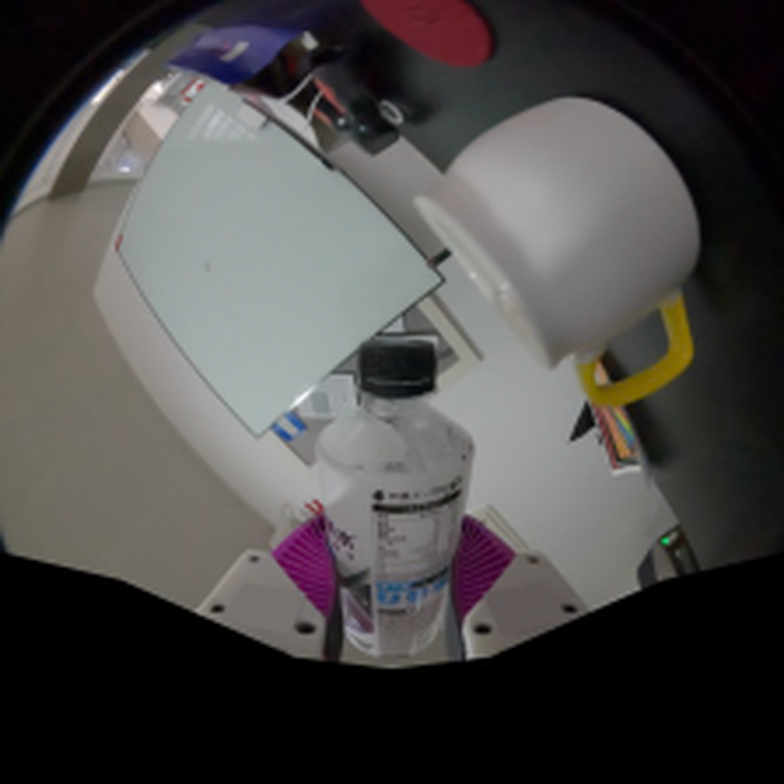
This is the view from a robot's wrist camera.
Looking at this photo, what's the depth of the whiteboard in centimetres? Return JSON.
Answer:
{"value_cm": 76}
